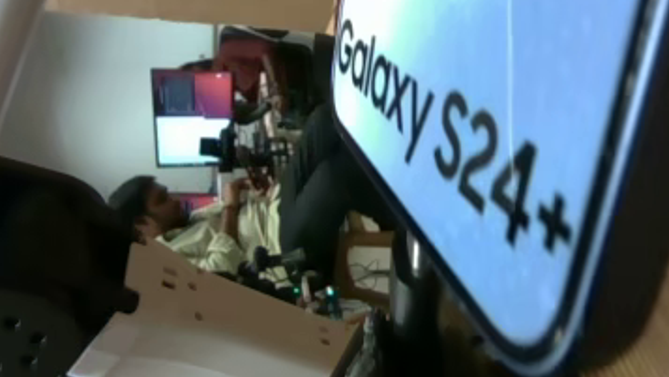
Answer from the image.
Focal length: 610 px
1. I'd like the distance from the camera to the spot at pixel [662, 321]. In centimetres, please.
36.6cm
2. I'd like the distance from the camera to the spot at pixel [385, 158]. In centimetres, please.
8.7cm
3. I'd like the distance from the camera to the spot at pixel [551, 269]. In centimetres, please.
5.0cm
4. I'd like the distance from the camera to the spot at pixel [186, 4]. In centimetres, please.
76.6cm
5. I'd like the distance from the camera to the spot at pixel [30, 359]. In centimetres, please.
32.0cm
6. I'd like the distance from the camera to the spot at pixel [267, 323]. In centimetres, please.
39.0cm
7. Calculate the distance from the spot at pixel [186, 4] to the spot at pixel [662, 321]. In centimetres, please.
63.8cm
8. For this image, determine the depth of the spot at pixel [104, 45]. In centimetres, please.
325.6cm
